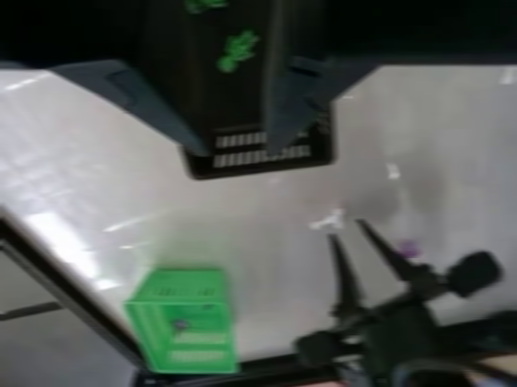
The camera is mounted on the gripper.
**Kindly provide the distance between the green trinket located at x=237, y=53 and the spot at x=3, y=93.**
20.4cm

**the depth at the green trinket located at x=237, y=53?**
25.6cm

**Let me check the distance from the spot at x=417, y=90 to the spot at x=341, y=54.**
27.8cm

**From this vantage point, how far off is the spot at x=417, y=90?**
27.8cm

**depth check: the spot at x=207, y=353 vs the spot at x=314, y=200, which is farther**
the spot at x=207, y=353

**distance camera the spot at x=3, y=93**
29.6cm

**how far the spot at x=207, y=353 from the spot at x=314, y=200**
26.6cm

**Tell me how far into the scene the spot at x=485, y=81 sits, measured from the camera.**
27.1cm

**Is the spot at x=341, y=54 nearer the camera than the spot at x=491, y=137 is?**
yes

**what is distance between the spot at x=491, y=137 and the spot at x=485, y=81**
5.4cm

